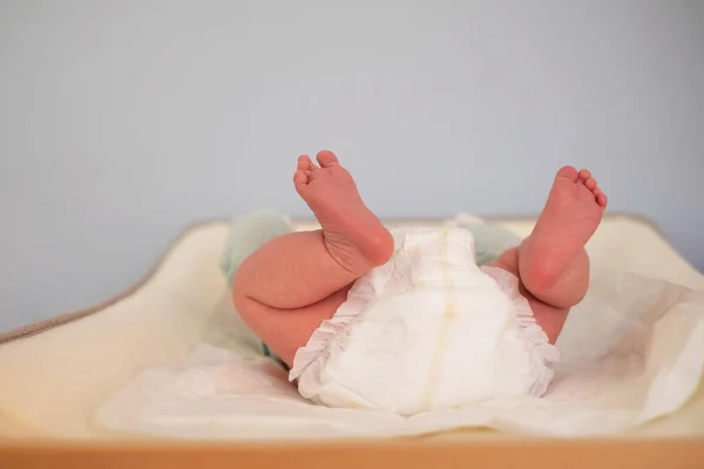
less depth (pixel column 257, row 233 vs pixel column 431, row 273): pixel column 431, row 273
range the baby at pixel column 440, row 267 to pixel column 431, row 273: 0.8 cm
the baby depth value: 63.4 cm
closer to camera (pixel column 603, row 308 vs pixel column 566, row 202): pixel column 566, row 202
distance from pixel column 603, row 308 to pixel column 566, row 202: 18.5 cm
